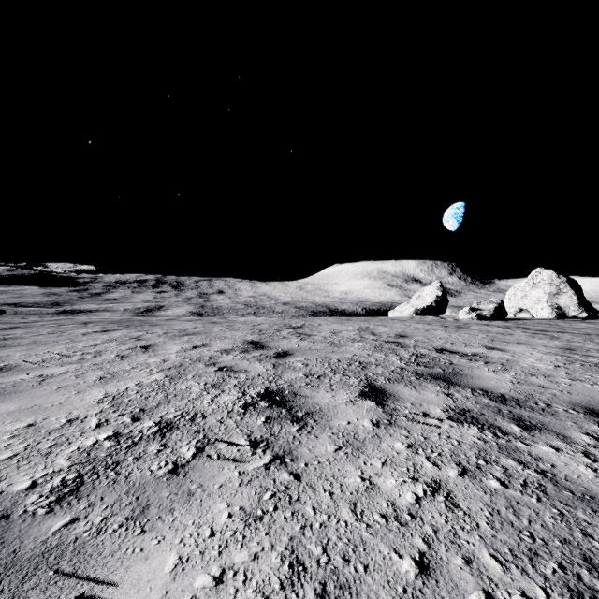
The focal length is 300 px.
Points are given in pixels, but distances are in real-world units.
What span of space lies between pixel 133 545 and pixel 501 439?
7.50 feet

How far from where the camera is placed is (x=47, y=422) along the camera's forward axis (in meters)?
2.39

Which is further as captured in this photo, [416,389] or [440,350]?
[440,350]

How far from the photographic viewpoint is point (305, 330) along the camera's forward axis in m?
9.59

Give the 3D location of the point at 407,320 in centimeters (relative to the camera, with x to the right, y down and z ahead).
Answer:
(554, 108, 1536)

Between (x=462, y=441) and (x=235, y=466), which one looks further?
(x=462, y=441)

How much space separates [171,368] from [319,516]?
3.28 metres

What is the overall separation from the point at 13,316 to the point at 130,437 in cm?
9572

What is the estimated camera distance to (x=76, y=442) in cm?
209

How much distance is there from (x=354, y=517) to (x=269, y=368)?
2.80 metres

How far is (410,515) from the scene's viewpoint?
139 centimetres

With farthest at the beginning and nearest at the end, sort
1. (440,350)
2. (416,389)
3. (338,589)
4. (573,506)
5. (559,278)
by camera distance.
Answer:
(559,278) > (440,350) > (416,389) > (573,506) > (338,589)

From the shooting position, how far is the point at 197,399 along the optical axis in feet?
9.53

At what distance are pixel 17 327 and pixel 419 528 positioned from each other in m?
13.8

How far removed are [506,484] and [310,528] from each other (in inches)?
43.1

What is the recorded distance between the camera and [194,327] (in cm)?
1088

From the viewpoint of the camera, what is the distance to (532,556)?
3.83 ft

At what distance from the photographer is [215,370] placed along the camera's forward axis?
3.97 metres

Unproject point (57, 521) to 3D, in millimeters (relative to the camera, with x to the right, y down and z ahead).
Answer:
(-1118, 1027, 1384)

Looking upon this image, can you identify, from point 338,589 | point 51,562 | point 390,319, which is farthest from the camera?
point 390,319

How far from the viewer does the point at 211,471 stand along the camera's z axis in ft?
5.74

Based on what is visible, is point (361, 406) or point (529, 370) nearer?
point (361, 406)

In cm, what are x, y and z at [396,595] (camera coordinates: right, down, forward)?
(33, 102, 103)
